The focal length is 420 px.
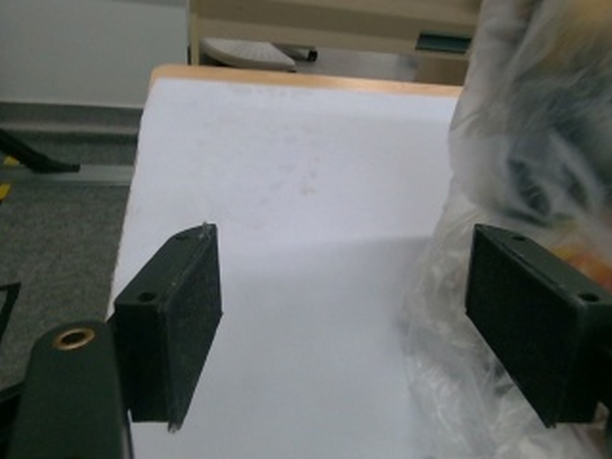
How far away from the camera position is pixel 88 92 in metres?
1.341

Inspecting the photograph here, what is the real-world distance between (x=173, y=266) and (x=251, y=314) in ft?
0.465

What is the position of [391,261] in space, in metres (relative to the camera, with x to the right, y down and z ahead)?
(0.054, 0.020, 0.265)

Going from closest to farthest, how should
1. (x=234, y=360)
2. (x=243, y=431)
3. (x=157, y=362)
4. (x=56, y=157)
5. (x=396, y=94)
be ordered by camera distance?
(x=157, y=362), (x=243, y=431), (x=234, y=360), (x=396, y=94), (x=56, y=157)

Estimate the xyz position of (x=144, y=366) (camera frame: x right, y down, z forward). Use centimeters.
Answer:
(-2.7, 2.3, 6.8)

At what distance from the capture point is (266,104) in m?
0.402

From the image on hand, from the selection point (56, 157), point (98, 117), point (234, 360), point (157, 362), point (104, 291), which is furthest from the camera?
point (98, 117)

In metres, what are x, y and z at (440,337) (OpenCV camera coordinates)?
(0.069, 0.056, 0.214)

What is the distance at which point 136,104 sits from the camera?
1.408m

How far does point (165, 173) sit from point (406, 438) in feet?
0.750

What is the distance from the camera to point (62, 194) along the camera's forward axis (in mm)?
1157

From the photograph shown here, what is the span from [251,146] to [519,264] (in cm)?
28.2

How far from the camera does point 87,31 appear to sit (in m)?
1.216

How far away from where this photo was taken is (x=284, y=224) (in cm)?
27.5

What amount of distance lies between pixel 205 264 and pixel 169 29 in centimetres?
140.2

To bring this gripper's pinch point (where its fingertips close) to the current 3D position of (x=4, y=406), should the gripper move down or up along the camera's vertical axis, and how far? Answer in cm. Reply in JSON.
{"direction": "down", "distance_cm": 1.8}

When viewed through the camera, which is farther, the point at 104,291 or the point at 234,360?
the point at 104,291

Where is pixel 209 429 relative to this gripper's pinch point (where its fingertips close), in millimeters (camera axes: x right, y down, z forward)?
(-48, 75, 57)

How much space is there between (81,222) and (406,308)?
1.074 m

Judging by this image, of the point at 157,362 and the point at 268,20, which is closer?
the point at 157,362

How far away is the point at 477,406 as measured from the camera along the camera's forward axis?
18.8 centimetres

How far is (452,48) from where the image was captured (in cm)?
154.8

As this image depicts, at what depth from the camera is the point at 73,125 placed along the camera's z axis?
1393 millimetres

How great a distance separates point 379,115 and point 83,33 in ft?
3.868

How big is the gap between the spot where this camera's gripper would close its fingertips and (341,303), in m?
0.124

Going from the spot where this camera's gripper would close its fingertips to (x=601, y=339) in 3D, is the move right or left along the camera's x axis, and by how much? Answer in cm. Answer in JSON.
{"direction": "right", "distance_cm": 4.1}

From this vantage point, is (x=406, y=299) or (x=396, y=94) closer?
(x=406, y=299)
